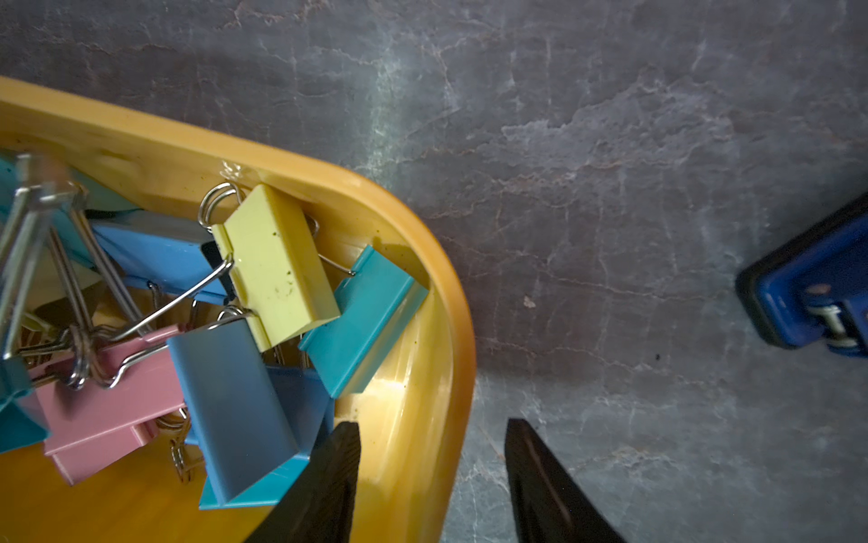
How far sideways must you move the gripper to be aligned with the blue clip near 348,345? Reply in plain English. About 3.1 cm to the left.
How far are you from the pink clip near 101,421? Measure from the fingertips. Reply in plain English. I estimate 12.7 cm.
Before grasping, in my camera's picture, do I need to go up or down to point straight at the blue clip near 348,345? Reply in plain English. The answer is up.
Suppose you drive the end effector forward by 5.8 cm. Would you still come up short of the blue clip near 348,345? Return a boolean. False
